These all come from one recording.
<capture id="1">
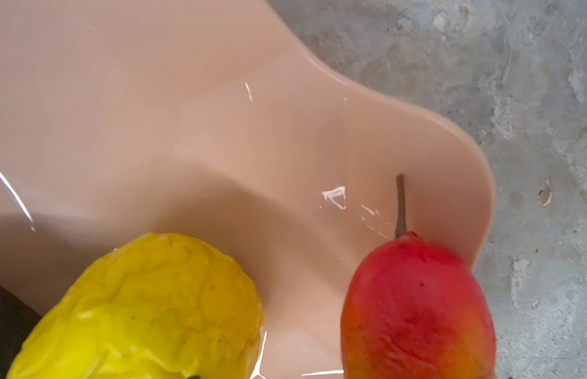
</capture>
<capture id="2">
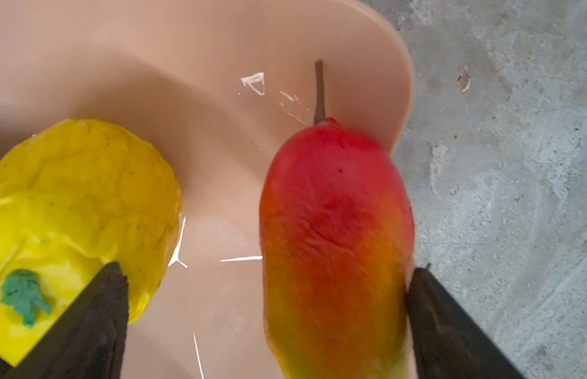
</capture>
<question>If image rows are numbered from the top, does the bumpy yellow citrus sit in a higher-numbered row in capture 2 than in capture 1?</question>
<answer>no</answer>
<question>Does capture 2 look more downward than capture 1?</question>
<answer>yes</answer>
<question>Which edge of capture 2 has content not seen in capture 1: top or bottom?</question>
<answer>bottom</answer>
